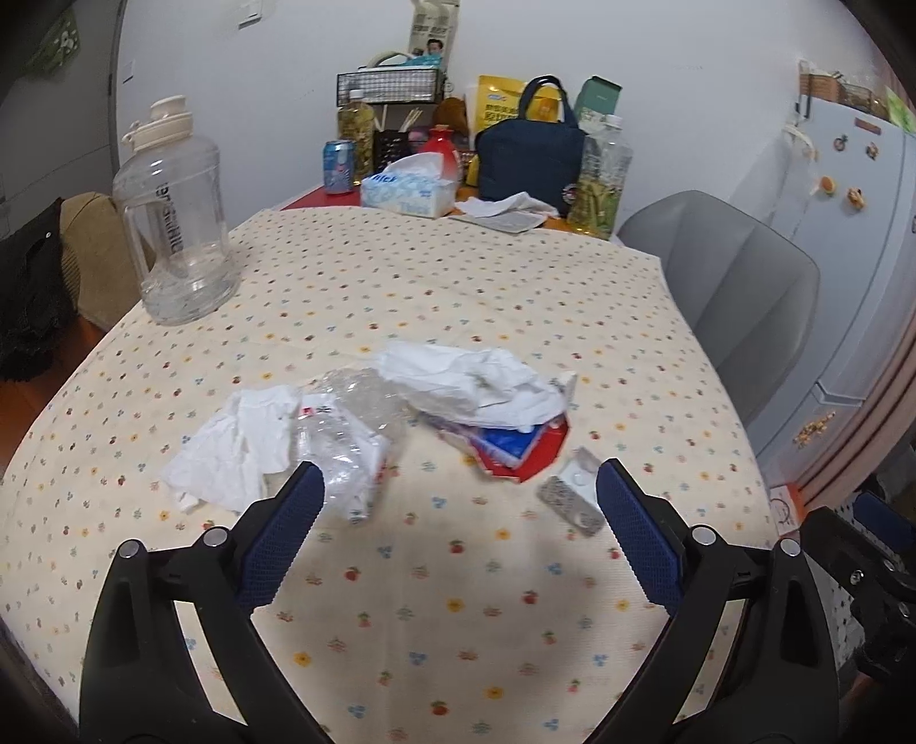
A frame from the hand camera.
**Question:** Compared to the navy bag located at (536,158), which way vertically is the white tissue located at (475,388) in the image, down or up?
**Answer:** down

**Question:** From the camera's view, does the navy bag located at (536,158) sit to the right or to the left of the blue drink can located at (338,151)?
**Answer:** right

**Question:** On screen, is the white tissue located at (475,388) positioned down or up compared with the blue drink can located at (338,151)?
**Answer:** down

